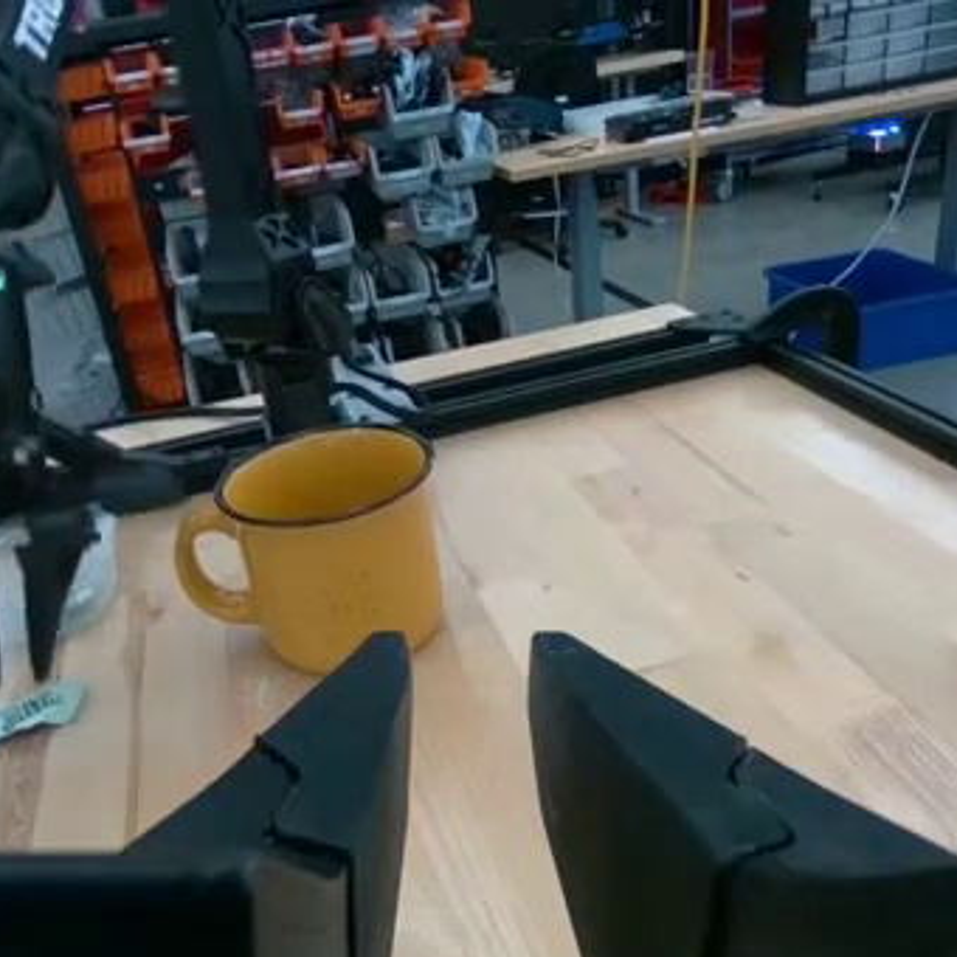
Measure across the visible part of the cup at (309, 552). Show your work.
Physical size ≈ 13.7 cm
Edge pixels: (175, 567), (433, 540)
Apparent size = √((433 − 175)² + (567 − 540)²) = 259 px
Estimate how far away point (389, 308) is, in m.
2.325
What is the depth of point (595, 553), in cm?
52.2
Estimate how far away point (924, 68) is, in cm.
229.4
